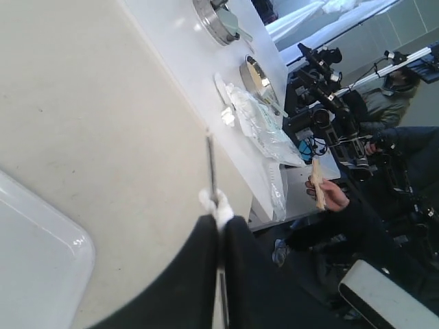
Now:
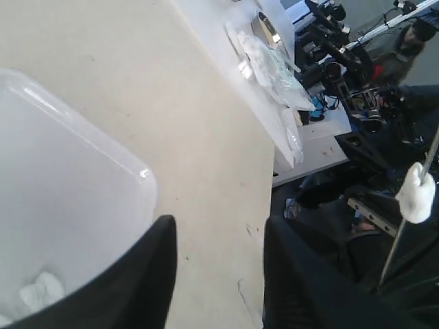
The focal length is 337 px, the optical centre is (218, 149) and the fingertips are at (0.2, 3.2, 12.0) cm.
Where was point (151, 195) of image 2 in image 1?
[85, 269]
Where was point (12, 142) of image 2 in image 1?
out of view
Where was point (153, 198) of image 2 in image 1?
[86, 272]
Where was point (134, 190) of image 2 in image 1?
[63, 264]
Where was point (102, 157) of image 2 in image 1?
[27, 224]
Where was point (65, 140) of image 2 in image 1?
out of view
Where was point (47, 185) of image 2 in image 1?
out of view
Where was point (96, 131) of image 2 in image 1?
[23, 195]
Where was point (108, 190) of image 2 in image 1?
[27, 266]
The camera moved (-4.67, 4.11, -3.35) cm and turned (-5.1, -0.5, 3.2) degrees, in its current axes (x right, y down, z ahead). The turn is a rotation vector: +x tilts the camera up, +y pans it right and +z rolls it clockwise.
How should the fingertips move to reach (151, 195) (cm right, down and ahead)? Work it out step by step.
In image 1: (85, 269)
Lens distortion: small
Without the rotation = (85, 269) rotated by (5.1, 0.5, -3.2) degrees = (98, 243)
Disparity in x = 98 − 151 = -53 px
Pixels from centre = 98 − 218 = -120 px
Depth = (focal length × move right − pixels from centre × move ahead) / disparity = (337 × (-4.67) − (-120) × (-3.35)) / (-53) = (-1573.79 − 402) / (-53) = -1975.79 / (-53) = 37.3 cm
Right of the camera = (x − centre x) × depth / focal length = (151 − 218) × 37.3 / 337 = -7.4 cm
Down from the camera = (y − centre y) × depth / focal length = (195 − 149) × 37.3 / 337 = 5.1 cm
From the fingertips = (right, down, depth) − fingertips = (-7.4, 5.1, 37.3) − (0.2, 3.2, 12.0) = (-7.6, 1.9, 25.3) cm
Between the fingers? no
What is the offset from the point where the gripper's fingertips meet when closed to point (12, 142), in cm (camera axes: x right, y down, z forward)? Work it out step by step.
In image 1: out of view, so can't triangulate
Estimated depth ≈ 28.2 cm
Right of the camera ≈ -17.0 cm
Down from the camera ≈ -0.6 cm
From the fingertips = (right, down, depth) − fingertips = (-17.0, -0.6, 28.2) − (0.2, 3.2, 12.0) = (-17.2, -3.8, 16.2) cm
Between the fingers? no
